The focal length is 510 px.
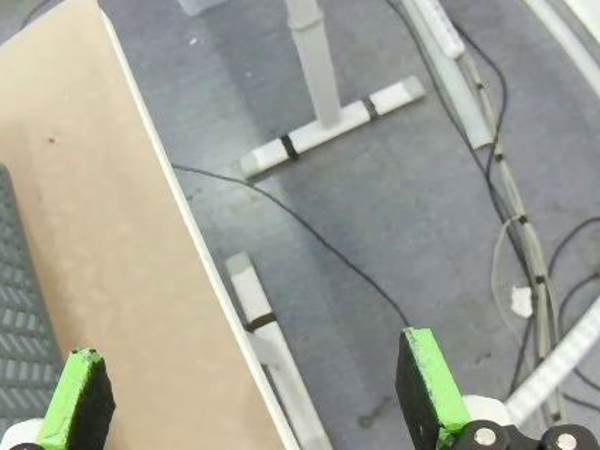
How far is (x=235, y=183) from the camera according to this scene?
4.237 ft

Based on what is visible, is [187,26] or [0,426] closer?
[0,426]

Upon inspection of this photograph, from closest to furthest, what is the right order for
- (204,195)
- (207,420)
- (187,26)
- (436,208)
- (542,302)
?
1. (207,420)
2. (542,302)
3. (436,208)
4. (204,195)
5. (187,26)

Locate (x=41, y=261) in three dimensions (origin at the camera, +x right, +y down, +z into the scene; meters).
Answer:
(-0.177, 0.024, 0.325)

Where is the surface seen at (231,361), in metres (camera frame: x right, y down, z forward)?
(-0.038, 0.077, 0.284)

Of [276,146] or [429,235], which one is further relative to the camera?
[276,146]

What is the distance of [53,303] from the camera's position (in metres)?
0.314

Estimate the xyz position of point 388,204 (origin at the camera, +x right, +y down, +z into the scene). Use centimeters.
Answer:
(20.9, -4.9, 120.9)

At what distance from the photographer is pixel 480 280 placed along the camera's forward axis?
44.22 inches

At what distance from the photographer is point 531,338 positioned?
106.7 cm

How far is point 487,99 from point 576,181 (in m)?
0.306

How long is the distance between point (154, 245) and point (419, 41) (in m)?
1.205

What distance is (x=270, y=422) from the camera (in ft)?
0.887

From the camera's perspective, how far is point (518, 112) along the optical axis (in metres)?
1.217

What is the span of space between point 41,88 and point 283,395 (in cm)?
90.1

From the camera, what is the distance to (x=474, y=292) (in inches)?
44.06

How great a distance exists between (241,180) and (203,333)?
3.344ft

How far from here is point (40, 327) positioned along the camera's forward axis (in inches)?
11.54

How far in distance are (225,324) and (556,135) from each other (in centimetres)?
116.4

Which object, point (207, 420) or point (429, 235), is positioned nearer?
point (207, 420)

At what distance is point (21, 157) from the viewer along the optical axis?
0.354m

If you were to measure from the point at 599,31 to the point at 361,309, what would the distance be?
95.5cm

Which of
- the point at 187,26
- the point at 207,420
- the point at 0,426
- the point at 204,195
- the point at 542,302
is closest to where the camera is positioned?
the point at 0,426
